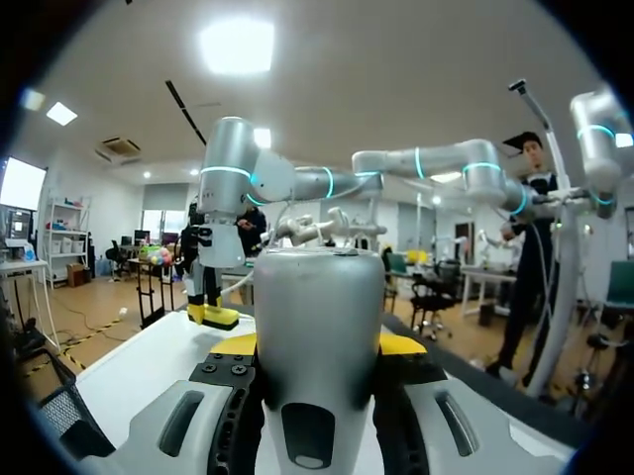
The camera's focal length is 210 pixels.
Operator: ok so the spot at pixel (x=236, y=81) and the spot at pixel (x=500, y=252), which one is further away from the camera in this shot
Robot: the spot at pixel (x=500, y=252)
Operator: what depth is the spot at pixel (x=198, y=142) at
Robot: 2.81 metres
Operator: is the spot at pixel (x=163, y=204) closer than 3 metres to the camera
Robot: no
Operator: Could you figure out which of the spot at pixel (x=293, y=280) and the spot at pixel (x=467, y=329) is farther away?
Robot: the spot at pixel (x=467, y=329)
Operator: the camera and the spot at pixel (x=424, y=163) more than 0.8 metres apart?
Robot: no
